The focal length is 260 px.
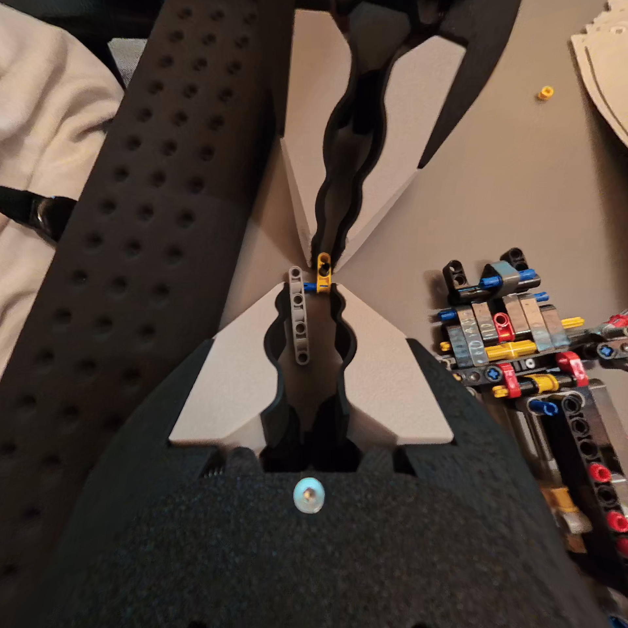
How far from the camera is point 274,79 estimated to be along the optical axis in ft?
0.354

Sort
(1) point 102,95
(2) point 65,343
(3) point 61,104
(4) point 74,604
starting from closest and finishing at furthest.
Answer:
(4) point 74,604, (2) point 65,343, (3) point 61,104, (1) point 102,95

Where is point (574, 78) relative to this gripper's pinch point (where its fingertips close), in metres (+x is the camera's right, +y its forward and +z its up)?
(0.180, 0.029, 0.147)

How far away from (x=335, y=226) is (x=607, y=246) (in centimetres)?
15.9

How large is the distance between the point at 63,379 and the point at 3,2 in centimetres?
36.6

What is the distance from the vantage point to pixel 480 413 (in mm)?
68

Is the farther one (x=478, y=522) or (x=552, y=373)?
(x=552, y=373)

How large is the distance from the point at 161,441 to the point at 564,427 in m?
0.144

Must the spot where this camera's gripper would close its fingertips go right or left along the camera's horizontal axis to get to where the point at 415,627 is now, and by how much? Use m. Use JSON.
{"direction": "right", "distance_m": 0.016}

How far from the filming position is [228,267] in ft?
0.495

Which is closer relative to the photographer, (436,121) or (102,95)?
(436,121)

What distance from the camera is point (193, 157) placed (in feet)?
0.504

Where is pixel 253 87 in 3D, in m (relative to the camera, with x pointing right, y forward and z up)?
(-0.037, 0.164, 0.141)

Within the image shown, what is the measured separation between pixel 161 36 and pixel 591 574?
0.367 metres

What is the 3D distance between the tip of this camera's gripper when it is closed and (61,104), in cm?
22.8

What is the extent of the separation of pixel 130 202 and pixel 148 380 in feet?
0.329

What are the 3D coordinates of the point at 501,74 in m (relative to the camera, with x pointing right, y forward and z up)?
(0.131, 0.185, 0.168)

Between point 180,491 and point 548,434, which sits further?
point 548,434

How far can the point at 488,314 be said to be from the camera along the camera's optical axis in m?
0.138

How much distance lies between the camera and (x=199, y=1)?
0.181 meters

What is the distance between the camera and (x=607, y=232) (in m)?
0.156

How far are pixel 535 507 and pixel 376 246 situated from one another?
0.135 m

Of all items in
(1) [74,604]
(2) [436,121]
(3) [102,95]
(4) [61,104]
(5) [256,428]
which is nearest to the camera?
(1) [74,604]

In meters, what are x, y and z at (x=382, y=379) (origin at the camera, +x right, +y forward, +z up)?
(0.021, 0.079, -0.020)

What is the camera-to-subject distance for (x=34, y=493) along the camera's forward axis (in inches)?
4.62

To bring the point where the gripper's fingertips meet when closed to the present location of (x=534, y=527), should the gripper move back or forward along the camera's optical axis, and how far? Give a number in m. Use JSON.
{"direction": "back", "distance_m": 0.104}

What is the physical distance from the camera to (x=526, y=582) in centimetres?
4.0
